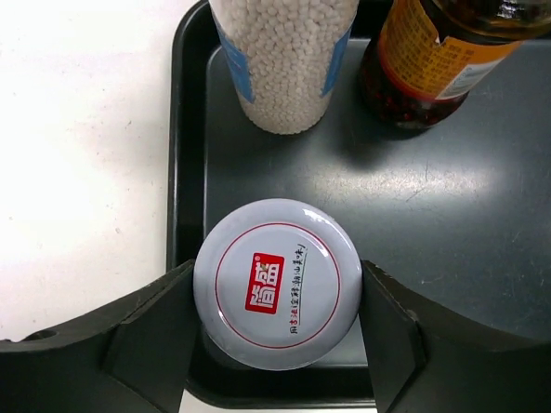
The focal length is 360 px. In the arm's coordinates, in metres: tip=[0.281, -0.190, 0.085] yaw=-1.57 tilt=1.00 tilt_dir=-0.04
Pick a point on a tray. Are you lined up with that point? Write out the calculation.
Tray: at (474, 208)
Spot straight below the gripper: (278, 268)
Gap right in the image ≈ 0.125 m
Gap up in the image ≈ 0.038 m
Image right, in the arm's axes = (cos(yaw), sin(yaw)) = (cos(-1.57), sin(-1.57)) = (0.001, -1.000)
Image up, in the arm's axes = (-sin(yaw), cos(yaw)) = (1.000, 0.001)
Move = gap right · image right + gap up · image up = 0.125 · (0.001, -1.000) + 0.038 · (1.000, 0.001) = (0.038, -0.125) m
New position = tip + move = (0.281, -0.190) + (0.038, -0.125) = (0.319, -0.315) m
Distance to move = √(0.038² + (-0.125)²) = 0.131 m
Lined up (within 0.02 m)? 0.131 ≥ 0.02, so no
